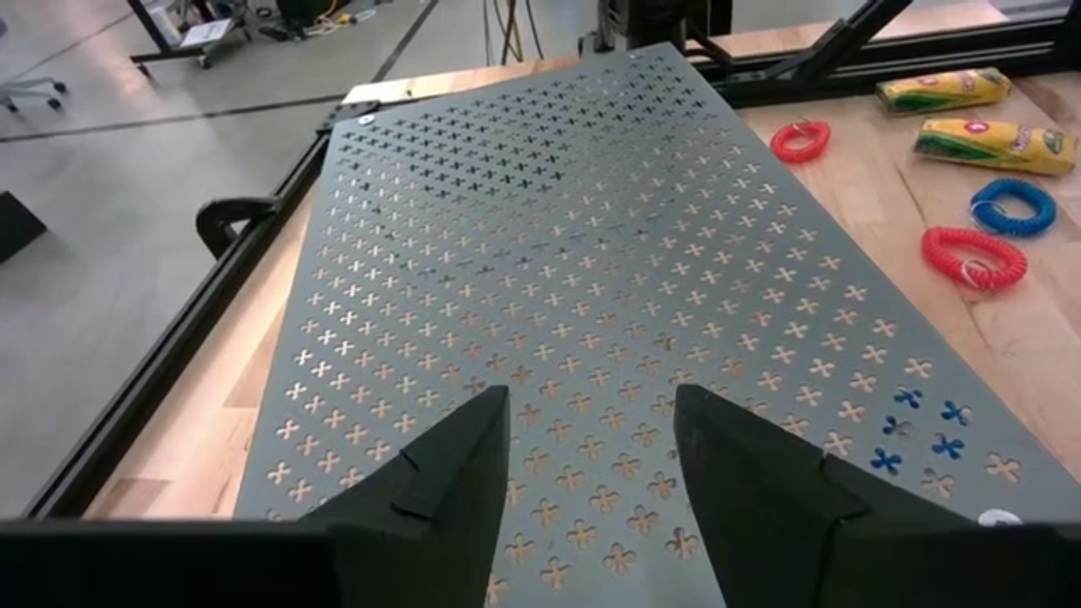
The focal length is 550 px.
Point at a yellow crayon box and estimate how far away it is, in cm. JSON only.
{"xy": [973, 142], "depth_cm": 39.9}
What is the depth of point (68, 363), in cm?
187.1
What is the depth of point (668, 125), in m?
0.27
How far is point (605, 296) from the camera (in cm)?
19.4
